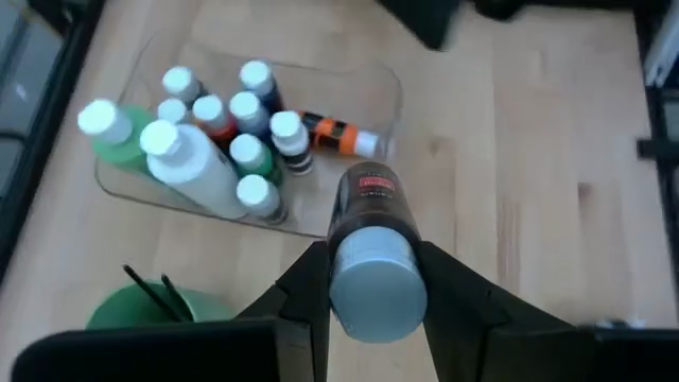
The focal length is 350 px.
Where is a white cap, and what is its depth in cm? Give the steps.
Location: (104, 122)
Edges: (92, 137), (119, 110)
Apparent span = √((119 − 92)² + (137 − 110)²) = 38 px
Physical span ≈ 2.6 cm
Distance from the camera = focal length × physical span ÷ apparent span = 350 × 2.6 ÷ 38 = 23.9 cm
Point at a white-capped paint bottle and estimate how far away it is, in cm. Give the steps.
Location: (187, 162)
Edges: (142, 131), (235, 189)
Apparent span = √((235 − 142)² + (189 − 131)²) = 110 px
Physical span ≈ 8.3 cm
Distance from the camera = focal length × physical span ÷ apparent span = 350 × 8.3 ÷ 110 = 26.4 cm
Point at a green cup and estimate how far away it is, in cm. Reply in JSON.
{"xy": [128, 309], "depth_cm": 25.8}
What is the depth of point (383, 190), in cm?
12.7
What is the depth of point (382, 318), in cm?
9.0
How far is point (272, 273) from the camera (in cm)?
36.8
